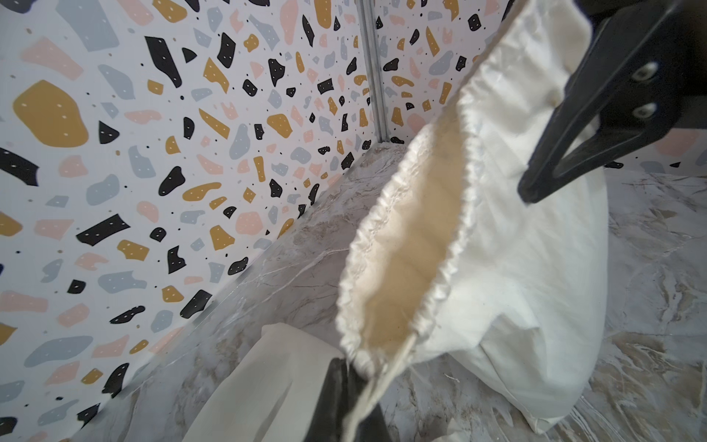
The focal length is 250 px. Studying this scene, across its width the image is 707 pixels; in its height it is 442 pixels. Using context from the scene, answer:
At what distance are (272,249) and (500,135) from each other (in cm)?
49.8

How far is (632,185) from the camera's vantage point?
1.467 feet

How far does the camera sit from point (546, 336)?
0.172 metres

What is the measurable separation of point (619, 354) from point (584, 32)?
0.355 metres

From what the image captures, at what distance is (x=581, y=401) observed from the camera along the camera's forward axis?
0.871ft

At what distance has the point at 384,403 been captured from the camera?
301 millimetres

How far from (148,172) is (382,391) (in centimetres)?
44.6

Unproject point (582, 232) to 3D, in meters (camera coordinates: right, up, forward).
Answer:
(0.145, -0.001, 0.154)

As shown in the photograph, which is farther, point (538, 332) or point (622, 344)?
point (622, 344)

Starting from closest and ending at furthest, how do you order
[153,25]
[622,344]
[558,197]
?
1. [558,197]
2. [622,344]
3. [153,25]

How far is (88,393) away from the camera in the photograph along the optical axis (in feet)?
1.216

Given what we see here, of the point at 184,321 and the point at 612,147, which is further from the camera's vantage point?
the point at 184,321

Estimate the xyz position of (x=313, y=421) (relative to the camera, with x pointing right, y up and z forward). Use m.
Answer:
(-0.009, -0.046, 0.063)

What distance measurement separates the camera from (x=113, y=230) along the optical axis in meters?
0.352

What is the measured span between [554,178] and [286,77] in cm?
52.3

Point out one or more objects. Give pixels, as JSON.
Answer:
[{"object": "drawstring", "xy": [397, 360]}]

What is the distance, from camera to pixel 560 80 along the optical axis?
4.23 inches

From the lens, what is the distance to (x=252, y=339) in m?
0.398
